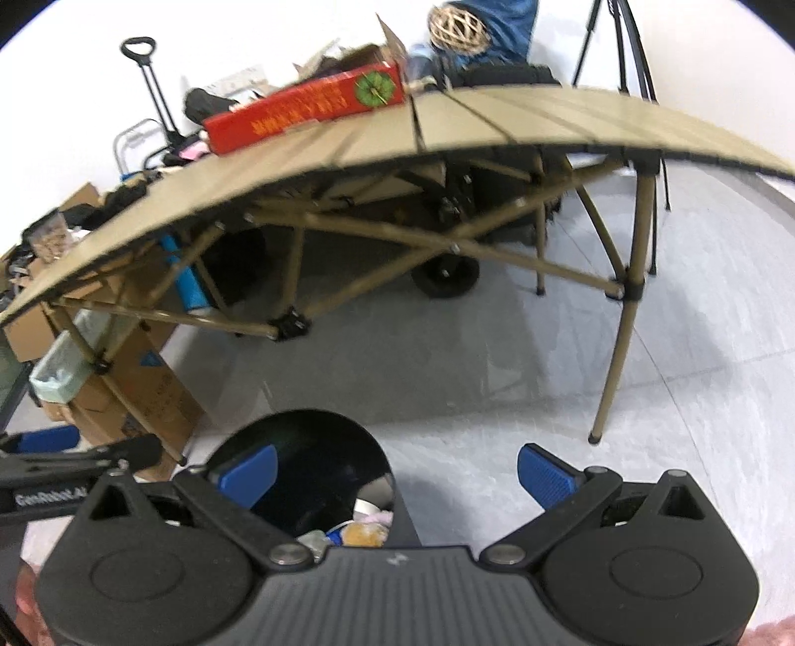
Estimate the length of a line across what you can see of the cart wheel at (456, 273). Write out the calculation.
True size ≈ 15.9 cm
Edge pixels: (418, 287), (479, 265)
Size in the image = sqrt((479 - 418)^2 + (287 - 265)^2) = 65 px
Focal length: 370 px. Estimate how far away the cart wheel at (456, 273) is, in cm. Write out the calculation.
Distance from the camera = focal length * true size / size in the image = 370 * 15.9 / 65 = 90.5 cm
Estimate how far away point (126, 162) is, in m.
1.116
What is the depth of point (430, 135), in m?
0.234
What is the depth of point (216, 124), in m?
0.467
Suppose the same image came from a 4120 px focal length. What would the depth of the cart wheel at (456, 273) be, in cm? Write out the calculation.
Distance from the camera = focal length * true size / size in the image = 4120 * 15.9 / 65 = 1007.8 cm
